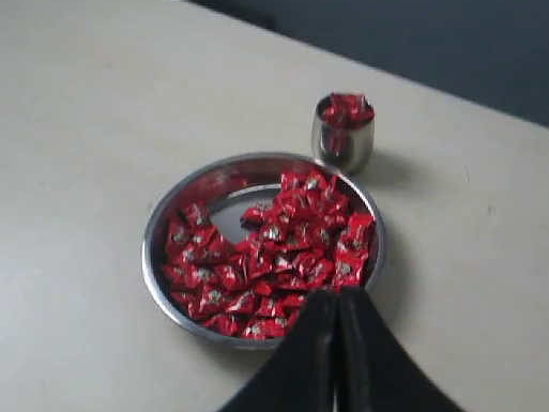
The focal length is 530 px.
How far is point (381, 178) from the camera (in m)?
0.630
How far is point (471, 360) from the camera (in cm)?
48.2
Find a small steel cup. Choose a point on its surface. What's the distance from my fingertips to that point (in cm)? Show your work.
Where the fingertips would meet: at (338, 325), depth ≈ 12.0 cm
Small steel cup: at (342, 143), depth ≈ 57.8 cm
Forward = object depth - fingertip depth = 57.8 - 12.0 = 45.8 cm
Right of the fingertips ≈ 0.3 cm
Down from the fingertips ≈ -7.7 cm
Total distance = sqrt(forward^2 + right^2 + down^2) = sqrt(45.8^2 + 0.3^2 + (-7.7)^2) = 46.4 cm
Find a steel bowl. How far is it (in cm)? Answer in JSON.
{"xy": [227, 178], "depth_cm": 58.5}
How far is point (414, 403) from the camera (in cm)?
7.2
